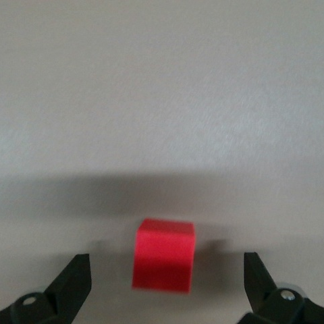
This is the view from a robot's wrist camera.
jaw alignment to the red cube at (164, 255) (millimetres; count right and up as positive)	[-1, +7]
